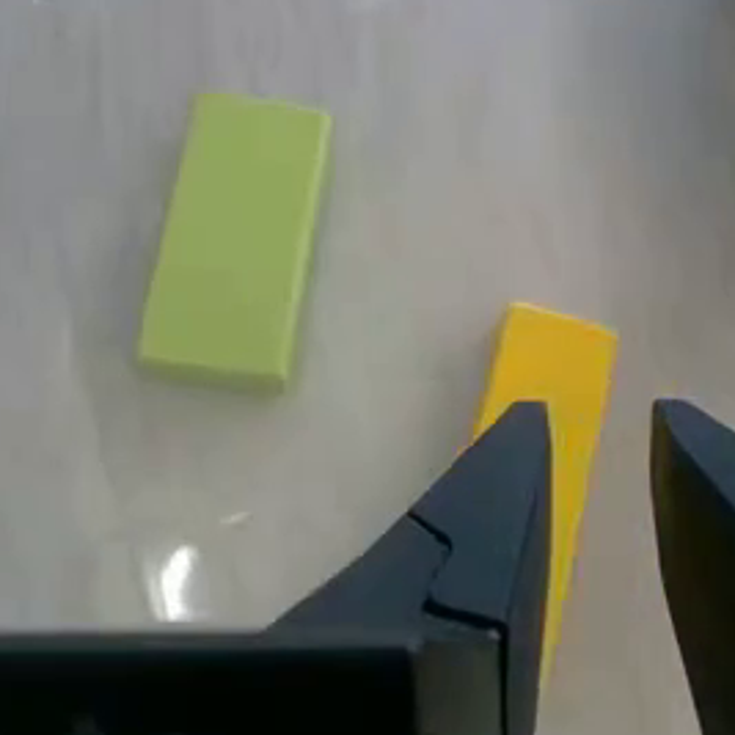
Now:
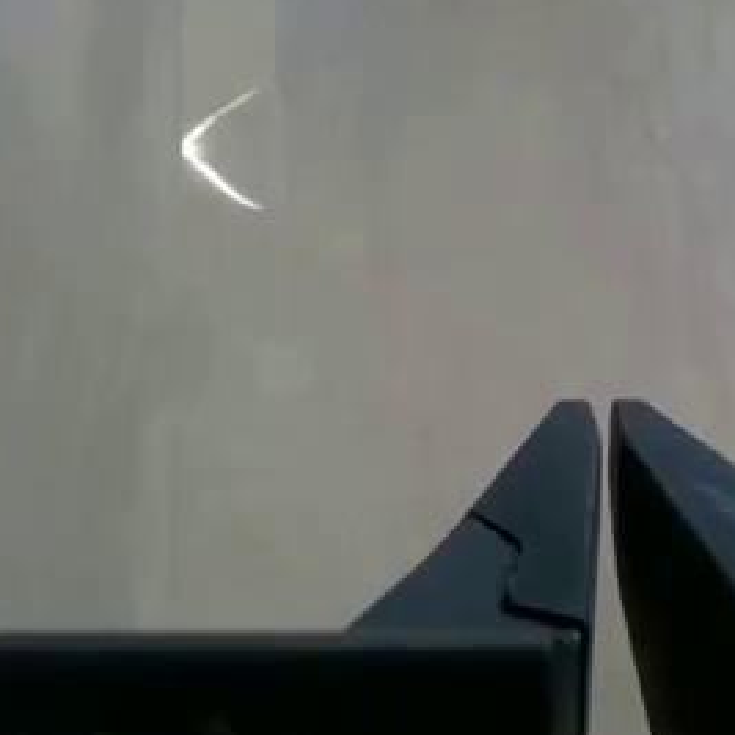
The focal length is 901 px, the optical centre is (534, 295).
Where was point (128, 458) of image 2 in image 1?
out of view
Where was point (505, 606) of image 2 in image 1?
on the gripper
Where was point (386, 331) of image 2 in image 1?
out of view
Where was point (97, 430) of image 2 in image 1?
out of view
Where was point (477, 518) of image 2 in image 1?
on the gripper
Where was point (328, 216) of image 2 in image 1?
out of view
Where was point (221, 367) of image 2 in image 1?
out of view
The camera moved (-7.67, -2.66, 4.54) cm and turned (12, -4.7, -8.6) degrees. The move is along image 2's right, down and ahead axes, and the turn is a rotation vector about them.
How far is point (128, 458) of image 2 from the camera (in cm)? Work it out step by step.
Match in image 1: out of view, so can't triangulate
Estimated depth ≈ 15.0 cm
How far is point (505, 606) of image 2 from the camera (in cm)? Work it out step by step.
Match in image 1: it moves with the camera, so can't triangulate
Estimated depth ≈ 6.1 cm
